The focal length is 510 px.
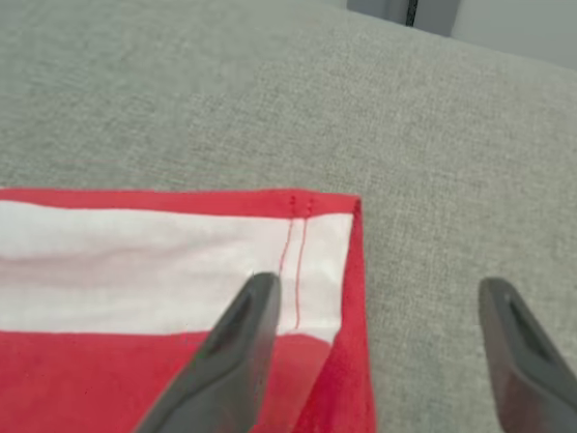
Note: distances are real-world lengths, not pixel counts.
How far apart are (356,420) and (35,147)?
13.3cm

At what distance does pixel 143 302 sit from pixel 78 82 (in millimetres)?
97

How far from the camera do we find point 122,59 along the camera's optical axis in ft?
0.68

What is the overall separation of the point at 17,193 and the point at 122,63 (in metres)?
0.07

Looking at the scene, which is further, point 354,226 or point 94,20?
point 94,20

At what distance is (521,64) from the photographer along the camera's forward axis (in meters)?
0.21

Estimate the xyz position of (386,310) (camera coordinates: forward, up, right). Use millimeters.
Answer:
(141, -26, 27)

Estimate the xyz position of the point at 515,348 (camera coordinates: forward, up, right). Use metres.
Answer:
(0.079, -0.022, 0.038)

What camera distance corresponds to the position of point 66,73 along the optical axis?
0.666ft

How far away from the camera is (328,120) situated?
0.19m

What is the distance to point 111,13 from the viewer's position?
0.23 m

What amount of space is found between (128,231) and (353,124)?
0.08 metres

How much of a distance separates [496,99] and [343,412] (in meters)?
0.14

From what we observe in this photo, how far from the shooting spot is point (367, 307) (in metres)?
0.14

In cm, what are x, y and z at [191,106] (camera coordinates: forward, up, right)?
(19.1, 3.9, -3.3)

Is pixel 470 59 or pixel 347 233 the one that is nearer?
pixel 347 233

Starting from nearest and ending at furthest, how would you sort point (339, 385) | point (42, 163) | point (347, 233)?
1. point (339, 385)
2. point (347, 233)
3. point (42, 163)

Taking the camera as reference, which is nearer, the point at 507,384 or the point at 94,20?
the point at 507,384

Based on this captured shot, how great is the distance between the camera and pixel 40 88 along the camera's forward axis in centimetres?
19.8

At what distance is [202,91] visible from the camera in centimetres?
19.6

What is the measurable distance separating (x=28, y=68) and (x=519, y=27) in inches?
16.80

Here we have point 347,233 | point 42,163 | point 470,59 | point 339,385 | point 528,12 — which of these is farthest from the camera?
point 528,12

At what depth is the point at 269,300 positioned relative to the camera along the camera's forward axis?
9.7cm
